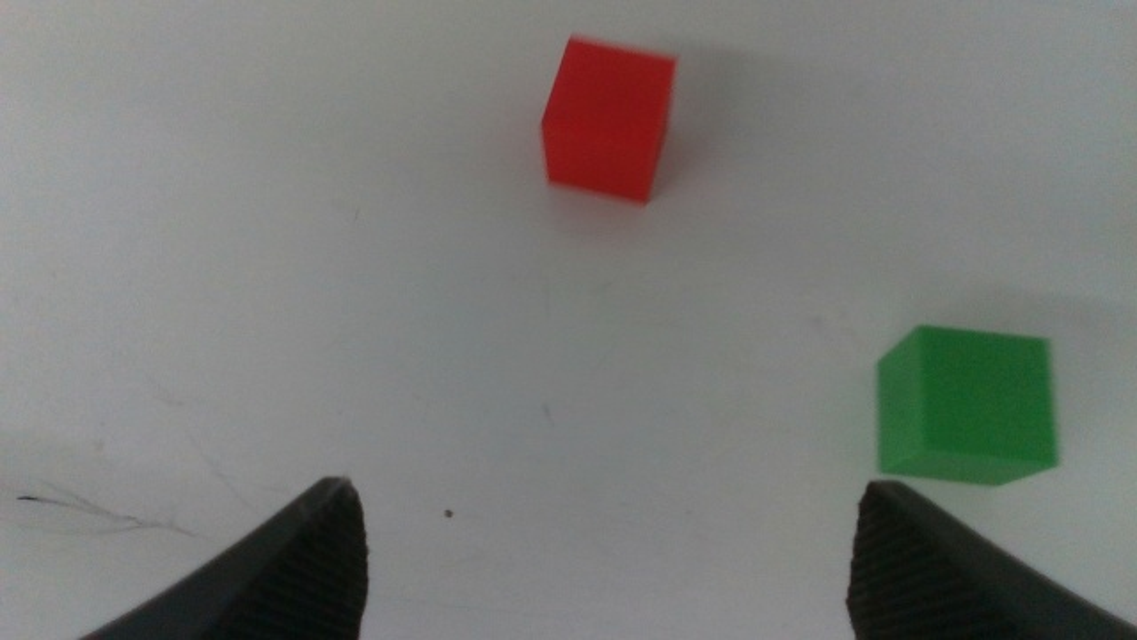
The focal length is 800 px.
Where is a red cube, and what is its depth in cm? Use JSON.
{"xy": [610, 98], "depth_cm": 34.8}
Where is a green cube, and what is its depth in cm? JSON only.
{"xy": [965, 408], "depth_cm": 30.5}
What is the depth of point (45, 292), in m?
0.38
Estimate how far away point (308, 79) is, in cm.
41.1
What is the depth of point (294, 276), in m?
0.38
